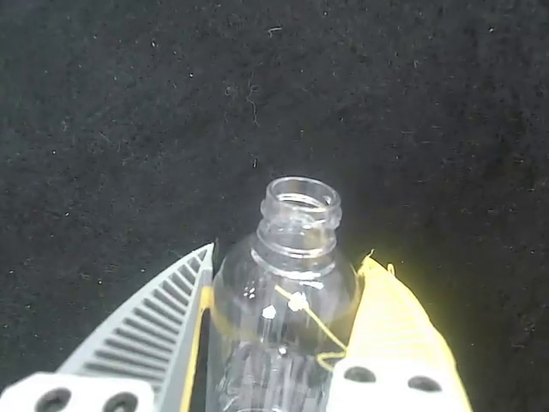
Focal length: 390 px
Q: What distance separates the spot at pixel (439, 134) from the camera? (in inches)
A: Roughly 6.5 in from the viewpoint.
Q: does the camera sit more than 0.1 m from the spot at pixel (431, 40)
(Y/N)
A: Y.
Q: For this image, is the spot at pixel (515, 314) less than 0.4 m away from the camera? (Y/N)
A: Y.
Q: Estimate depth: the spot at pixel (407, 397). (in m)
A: Its depth is about 0.072 m.
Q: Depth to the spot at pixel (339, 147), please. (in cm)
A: 16.5 cm.
